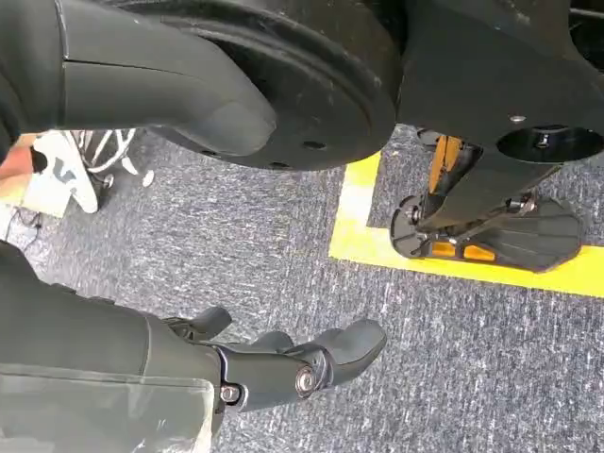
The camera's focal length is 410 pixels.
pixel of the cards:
not in the image
grey carpet position in the image:
x=459, y=378
